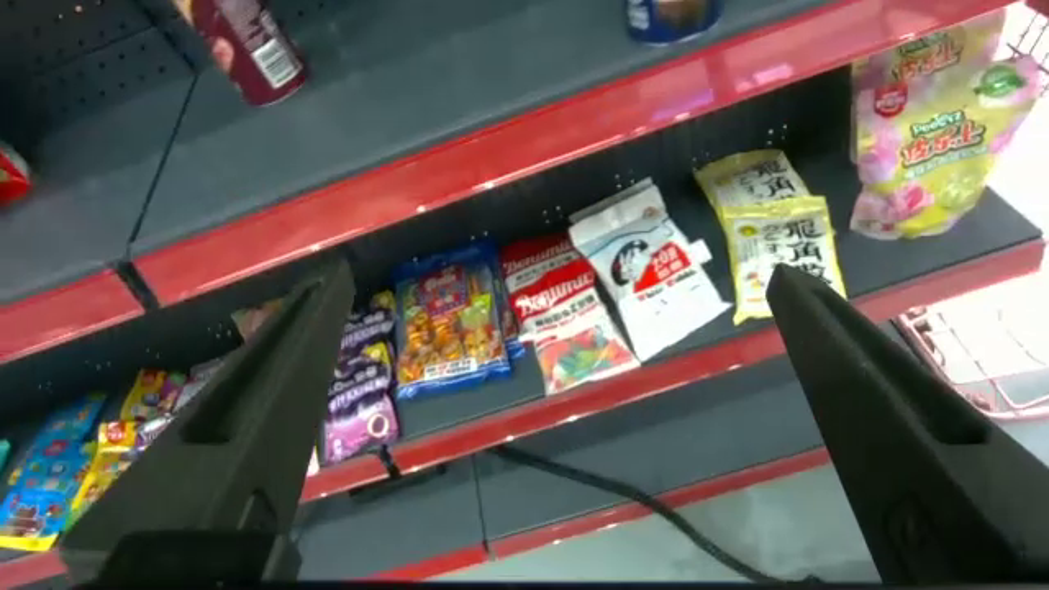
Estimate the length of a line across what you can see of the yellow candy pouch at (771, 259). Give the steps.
True size: about 12.8 cm
Edges: (731, 266), (834, 249)
Apparent size = sqrt((834 - 731)^2 + (266 - 249)^2) = 104 px
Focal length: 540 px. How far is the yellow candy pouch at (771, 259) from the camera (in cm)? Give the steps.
Distance from the camera = focal length * true size / apparent size = 540 * 12.8 / 104 = 66.5 cm
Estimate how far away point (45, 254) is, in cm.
44.3
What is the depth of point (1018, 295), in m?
1.13
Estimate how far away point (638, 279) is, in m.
0.71
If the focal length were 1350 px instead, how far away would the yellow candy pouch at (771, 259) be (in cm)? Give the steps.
Distance from the camera = focal length * true size / apparent size = 1350 * 12.8 / 104 = 166.2 cm
